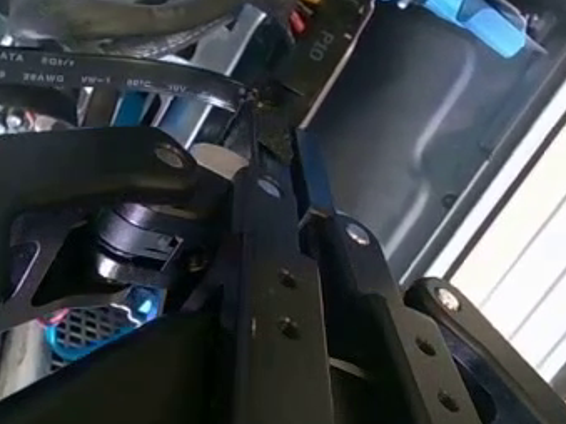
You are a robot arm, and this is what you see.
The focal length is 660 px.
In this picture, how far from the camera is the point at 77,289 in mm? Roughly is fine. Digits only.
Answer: 101
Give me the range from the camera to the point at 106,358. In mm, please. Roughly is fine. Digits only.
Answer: 76
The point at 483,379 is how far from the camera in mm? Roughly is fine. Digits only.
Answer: 106
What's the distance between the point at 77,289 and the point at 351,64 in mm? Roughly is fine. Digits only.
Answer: 178
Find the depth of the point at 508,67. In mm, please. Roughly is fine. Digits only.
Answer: 184
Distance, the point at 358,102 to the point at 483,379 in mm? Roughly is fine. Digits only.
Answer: 150
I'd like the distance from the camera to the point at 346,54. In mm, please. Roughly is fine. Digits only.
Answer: 149
